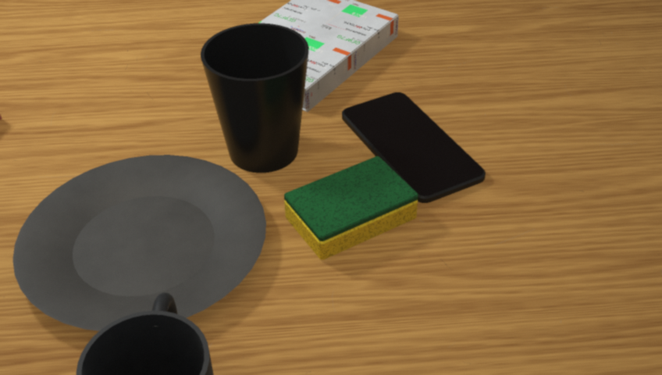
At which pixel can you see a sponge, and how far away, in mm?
(350, 207), 647 mm

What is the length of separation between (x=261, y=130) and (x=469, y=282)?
0.705 ft

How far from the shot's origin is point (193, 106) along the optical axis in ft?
2.631

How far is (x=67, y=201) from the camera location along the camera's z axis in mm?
680

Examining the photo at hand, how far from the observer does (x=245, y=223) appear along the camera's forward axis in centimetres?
65.8

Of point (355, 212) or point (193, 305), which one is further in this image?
point (355, 212)

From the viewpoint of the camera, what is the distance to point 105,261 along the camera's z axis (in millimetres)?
639

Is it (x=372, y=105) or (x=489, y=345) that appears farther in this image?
(x=372, y=105)

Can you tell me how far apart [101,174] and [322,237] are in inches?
8.49

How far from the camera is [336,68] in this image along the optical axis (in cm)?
80.8

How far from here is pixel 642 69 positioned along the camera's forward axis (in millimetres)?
841

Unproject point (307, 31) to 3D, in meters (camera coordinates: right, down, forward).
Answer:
(-0.025, -0.165, 0.854)

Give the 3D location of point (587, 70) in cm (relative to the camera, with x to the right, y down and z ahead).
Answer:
(26.7, -12.2, 84.0)

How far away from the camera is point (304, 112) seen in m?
0.791

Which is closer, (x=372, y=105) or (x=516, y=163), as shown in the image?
(x=516, y=163)

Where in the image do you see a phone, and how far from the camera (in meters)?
(413,146), 0.736 meters

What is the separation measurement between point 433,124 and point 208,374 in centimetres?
37.5

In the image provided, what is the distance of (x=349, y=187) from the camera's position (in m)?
0.666

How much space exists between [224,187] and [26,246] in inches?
6.51
